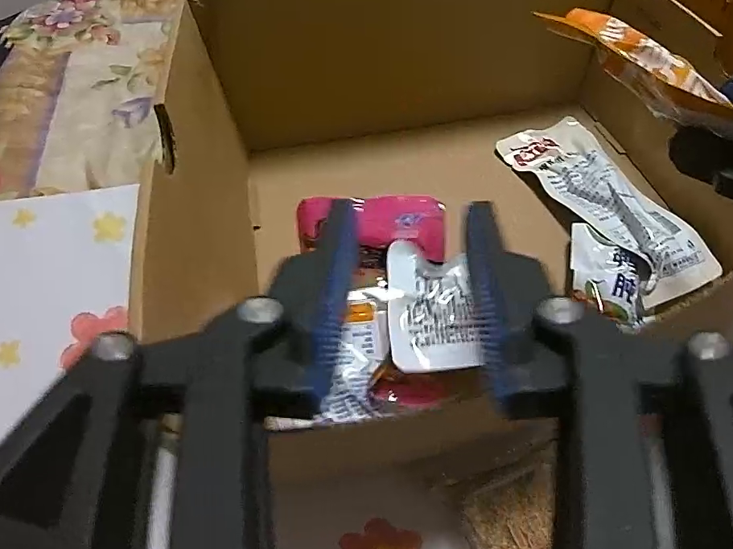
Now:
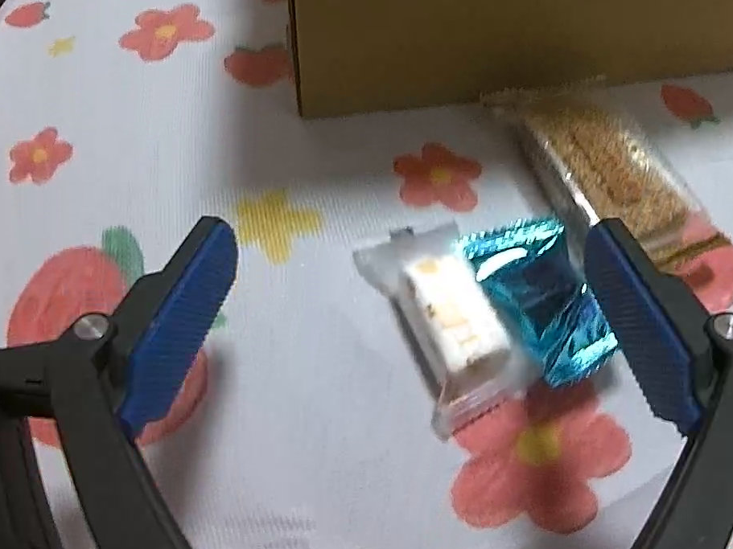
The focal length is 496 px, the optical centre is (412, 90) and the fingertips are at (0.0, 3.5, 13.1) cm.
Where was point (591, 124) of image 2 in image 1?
[529, 514]
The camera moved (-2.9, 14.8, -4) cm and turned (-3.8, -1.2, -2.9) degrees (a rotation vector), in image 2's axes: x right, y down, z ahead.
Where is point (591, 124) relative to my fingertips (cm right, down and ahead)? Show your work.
Same point in image 1: (529, 514)
Lens distortion: too large to triangulate
Depth ≈ 18.9 cm
Right of the camera ≈ 7.2 cm
Down from the camera ≈ 1.4 cm
From the fingertips = (right, down, depth) - fingertips = (7.2, 1.4, 18.9) - (0.0, 3.5, 13.1) = (7.2, -2.1, 5.8) cm
Would closing now pinch that exact spot? no
